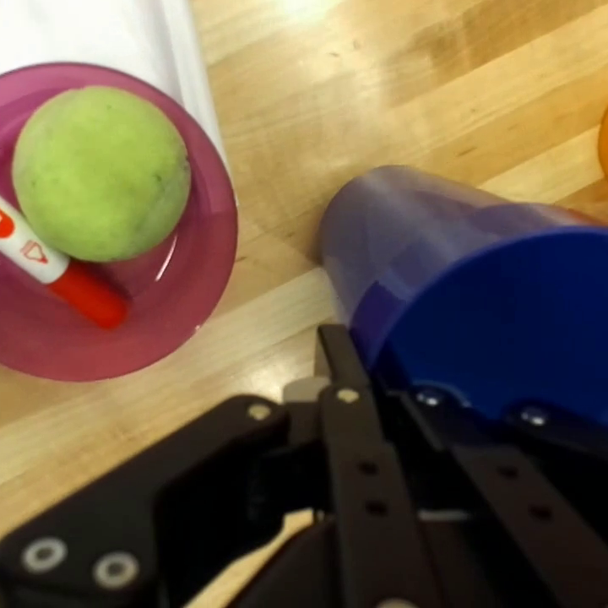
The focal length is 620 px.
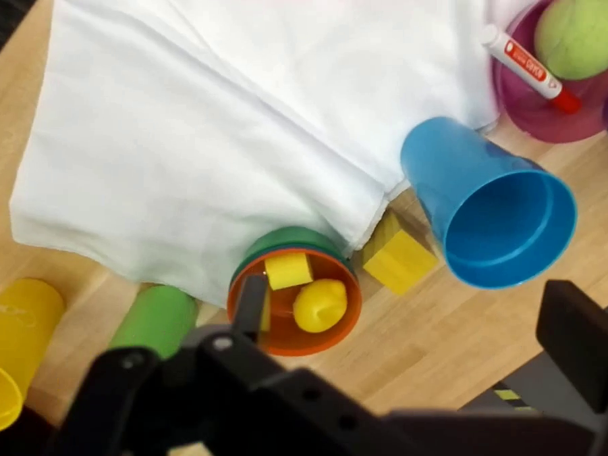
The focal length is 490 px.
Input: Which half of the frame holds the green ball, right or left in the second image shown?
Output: right
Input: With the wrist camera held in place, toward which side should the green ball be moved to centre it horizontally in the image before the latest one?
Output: right
